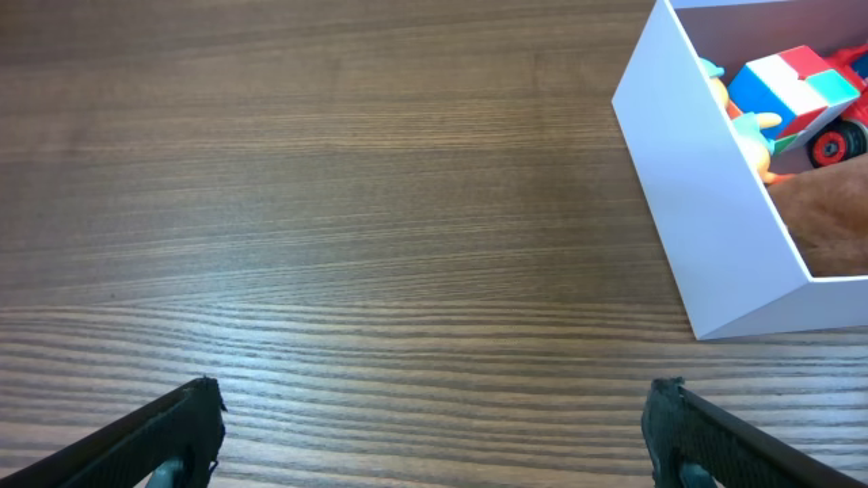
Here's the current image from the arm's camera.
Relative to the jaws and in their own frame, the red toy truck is 10.5 inches to the right, 0.3 inches up and 8.6 inches forward.
